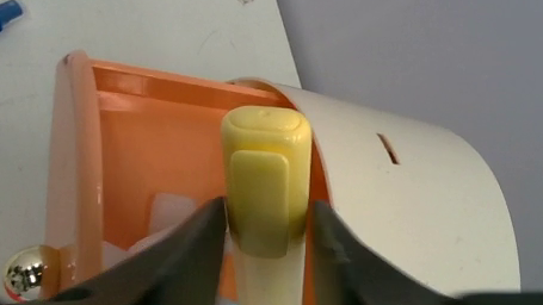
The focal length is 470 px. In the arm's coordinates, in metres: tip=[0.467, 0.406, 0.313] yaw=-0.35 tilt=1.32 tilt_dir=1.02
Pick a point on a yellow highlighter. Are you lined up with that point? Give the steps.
Yellow highlighter: at (263, 211)
Spot straight below the gripper: (267, 210)
Error right in the picture ≈ -0.008 m
Error up in the picture ≈ -0.004 m
Picture right, in the arm's axes = (cos(yaw), sin(yaw)) = (cos(-0.35), sin(-0.35)) = (0.939, -0.343)
Picture up, in the arm's axes = (-sin(yaw), cos(yaw)) = (0.343, 0.939)
Move = error right * picture right + error up * picture up = -0.008 * (0.939, -0.343) + (-0.004) * (0.343, 0.939) = (-0.009, -0.001) m
Goal = tip + move = (0.467, 0.406) + (-0.009, -0.001) = (0.458, 0.405) m
Length of the move = sqrt((-0.009)^2 + (-0.001)^2) = 0.009 m
Lined up (within 0.02 m)? 0.009 < 0.02, so yes
